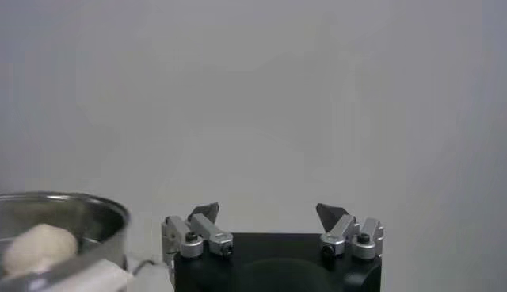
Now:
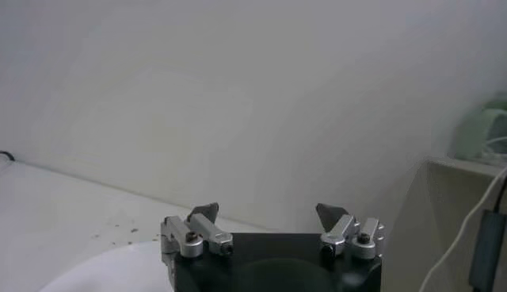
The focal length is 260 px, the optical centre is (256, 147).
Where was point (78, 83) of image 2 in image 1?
[194, 191]
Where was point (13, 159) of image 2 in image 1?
[155, 263]
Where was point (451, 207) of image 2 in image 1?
out of view
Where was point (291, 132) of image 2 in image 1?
[422, 215]
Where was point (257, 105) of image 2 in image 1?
[371, 188]
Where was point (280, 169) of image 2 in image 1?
[416, 261]
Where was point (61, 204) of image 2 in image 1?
out of view
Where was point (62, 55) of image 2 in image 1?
[179, 168]
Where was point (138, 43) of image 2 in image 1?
[238, 146]
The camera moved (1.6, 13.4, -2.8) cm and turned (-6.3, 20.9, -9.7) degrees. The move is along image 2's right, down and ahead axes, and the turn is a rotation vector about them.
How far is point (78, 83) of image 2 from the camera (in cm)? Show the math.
Same point in image 1: (194, 191)
Lens distortion: small
With the camera's turn undone = (194, 191) rotated by (6.3, -20.9, 9.7) degrees = (75, 145)
Disparity in y = 145 - 83 = 62 px
Pixels from centre = 145 - 147 = -2 px
Depth = (focal length * move down - pixels from centre * move ahead) / disparity = (260 * 13.4 - (-2) * (-2.8)) / 62 = (3484 - 5.6) / 62 = 3478.4 / 62 = 56.1 cm
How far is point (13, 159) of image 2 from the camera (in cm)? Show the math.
Same point in image 1: (155, 263)
Lens distortion: small
With the camera's turn undone = (155, 263) rotated by (6.3, -20.9, 9.7) degrees = (8, 224)
Disparity in y = 224 - 159 = 65 px
Pixels from centre = 224 - 147 = 77 px
Depth = (focal length * move down - pixels from centre * move ahead) / disparity = (260 * 13.4 - 77 * (-2.8)) / 65 = (3484 - (-215.6)) / 65 = 3699.6 / 65 = 56.9 cm
